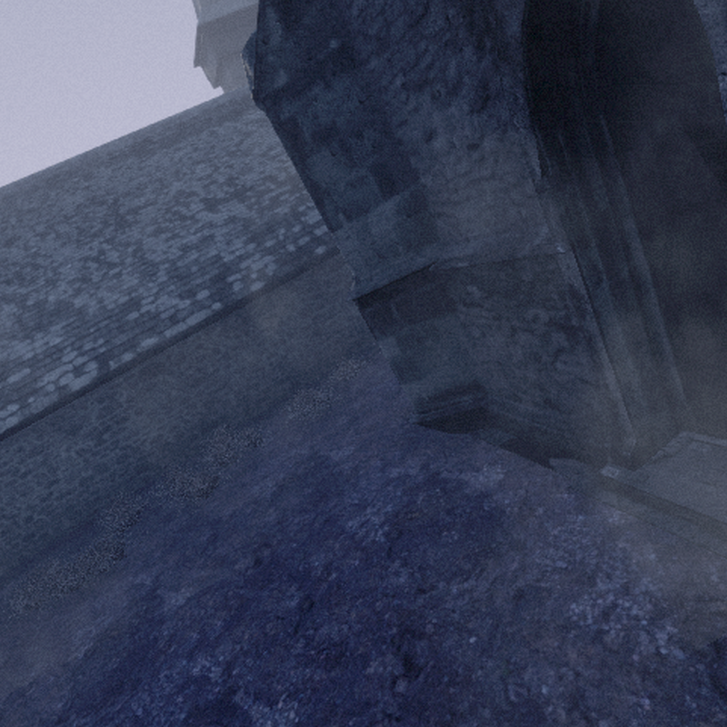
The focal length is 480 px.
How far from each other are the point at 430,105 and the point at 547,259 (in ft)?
6.46

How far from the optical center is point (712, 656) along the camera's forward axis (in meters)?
2.80

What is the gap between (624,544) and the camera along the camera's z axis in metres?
3.88

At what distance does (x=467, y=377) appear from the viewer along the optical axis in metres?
6.60

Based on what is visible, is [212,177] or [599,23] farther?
[212,177]

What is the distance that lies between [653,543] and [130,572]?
27.1ft

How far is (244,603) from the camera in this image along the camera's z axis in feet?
19.5

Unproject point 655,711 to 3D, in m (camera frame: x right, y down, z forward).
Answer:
(1.80, 2.15, 2.71)

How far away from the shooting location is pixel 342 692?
13.2 ft

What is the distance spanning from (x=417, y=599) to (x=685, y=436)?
9.93 feet

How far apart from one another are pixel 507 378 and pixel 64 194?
16.5 metres

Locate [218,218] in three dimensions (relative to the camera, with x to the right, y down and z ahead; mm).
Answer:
(-4207, -4208, 15021)

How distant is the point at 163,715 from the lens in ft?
16.1

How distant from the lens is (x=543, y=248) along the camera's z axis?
4.13 meters

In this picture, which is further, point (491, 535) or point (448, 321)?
point (448, 321)

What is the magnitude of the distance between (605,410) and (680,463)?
787 millimetres

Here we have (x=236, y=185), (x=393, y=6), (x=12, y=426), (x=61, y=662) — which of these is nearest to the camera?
(x=393, y=6)

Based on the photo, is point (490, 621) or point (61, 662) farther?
point (61, 662)

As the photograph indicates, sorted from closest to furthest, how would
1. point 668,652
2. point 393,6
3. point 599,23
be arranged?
1. point 668,652
2. point 599,23
3. point 393,6

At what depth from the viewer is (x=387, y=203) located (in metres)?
6.02

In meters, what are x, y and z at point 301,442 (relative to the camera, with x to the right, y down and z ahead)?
(-1.25, 1.66, 10.05)

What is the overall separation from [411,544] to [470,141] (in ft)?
13.8

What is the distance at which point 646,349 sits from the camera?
13.7ft
